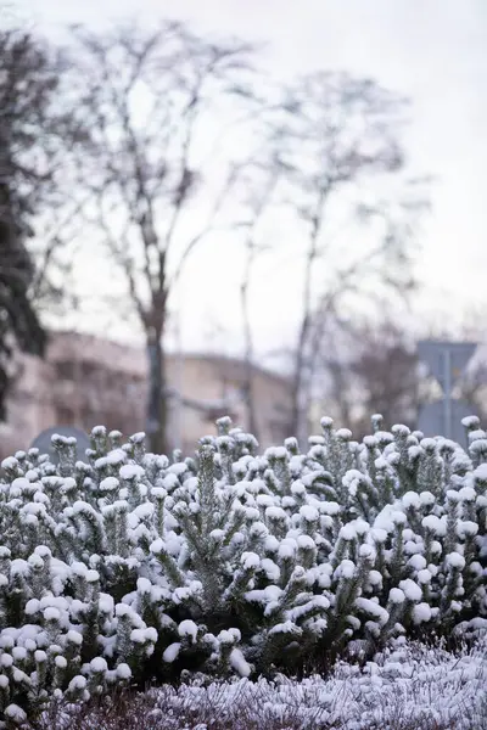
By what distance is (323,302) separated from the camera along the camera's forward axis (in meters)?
33.1

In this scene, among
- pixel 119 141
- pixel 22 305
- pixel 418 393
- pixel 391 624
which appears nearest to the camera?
pixel 391 624

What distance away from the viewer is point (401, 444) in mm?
7145

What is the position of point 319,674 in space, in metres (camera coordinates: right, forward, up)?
(0.40, 5.95, -1.63)

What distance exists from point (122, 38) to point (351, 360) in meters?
27.0

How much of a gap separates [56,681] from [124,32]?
74.1 ft

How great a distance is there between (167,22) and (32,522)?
2118 centimetres

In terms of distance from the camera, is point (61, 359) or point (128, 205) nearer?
point (128, 205)

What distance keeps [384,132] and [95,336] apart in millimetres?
9524

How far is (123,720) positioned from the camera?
5043mm

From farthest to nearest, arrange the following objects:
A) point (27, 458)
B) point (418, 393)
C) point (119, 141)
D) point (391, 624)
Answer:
1. point (418, 393)
2. point (119, 141)
3. point (27, 458)
4. point (391, 624)

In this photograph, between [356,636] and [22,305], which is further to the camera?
[22,305]

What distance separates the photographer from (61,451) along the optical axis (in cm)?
725

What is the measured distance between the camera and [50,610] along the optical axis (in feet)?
18.0

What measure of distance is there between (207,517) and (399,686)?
132cm

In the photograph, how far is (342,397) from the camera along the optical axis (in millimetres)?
51688

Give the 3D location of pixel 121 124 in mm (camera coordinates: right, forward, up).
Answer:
(-3039, 28141, 5972)

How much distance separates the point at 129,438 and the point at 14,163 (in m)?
13.8

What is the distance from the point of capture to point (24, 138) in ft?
68.6

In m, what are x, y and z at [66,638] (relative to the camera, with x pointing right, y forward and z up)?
(-0.87, 5.55, -1.34)

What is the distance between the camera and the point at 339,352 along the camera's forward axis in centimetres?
5100

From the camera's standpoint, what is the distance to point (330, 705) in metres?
5.18

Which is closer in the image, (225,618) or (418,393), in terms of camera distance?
(225,618)
